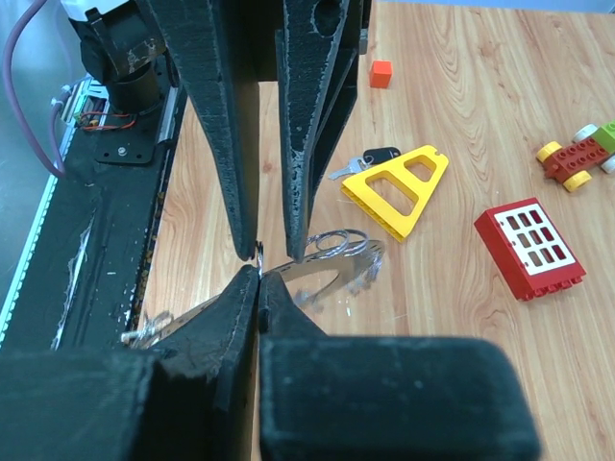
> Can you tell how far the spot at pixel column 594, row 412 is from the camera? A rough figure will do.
41 cm from the camera.
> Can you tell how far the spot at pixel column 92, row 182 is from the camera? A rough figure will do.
Its depth is about 47 cm.
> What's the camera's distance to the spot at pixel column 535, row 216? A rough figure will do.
46 cm or so.
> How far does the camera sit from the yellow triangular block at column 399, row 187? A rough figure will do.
50 cm, roughly.
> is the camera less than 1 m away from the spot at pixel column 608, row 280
Yep.
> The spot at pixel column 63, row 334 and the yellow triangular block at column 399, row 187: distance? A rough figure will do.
It's about 40 cm.
